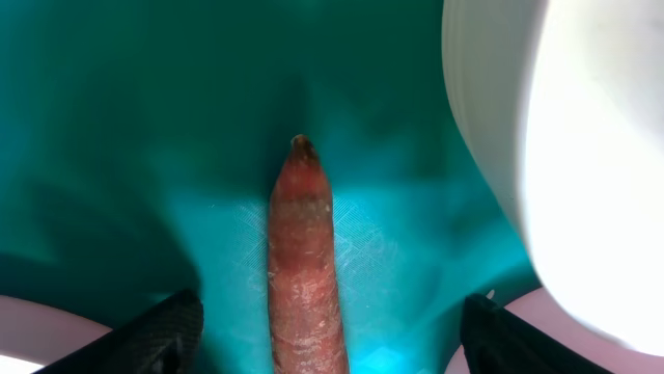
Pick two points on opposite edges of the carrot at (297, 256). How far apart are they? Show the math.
True size ≈ 1.6 cm
Opposite edges: (269, 259), (333, 253)
Size in pixels = √((333 - 269)² + (259 - 253)²) = 64 px
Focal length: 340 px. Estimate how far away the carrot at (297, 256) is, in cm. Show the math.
Distance = focal length · true size / size in pixels = 340 · 1.6 / 64 = 8.5 cm
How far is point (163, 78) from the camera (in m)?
0.072
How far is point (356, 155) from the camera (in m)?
0.086
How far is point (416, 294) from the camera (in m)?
0.112
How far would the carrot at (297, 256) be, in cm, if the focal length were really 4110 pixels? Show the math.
Distance = focal length · true size / size in pixels = 4110 · 1.6 / 64 = 102.8 cm
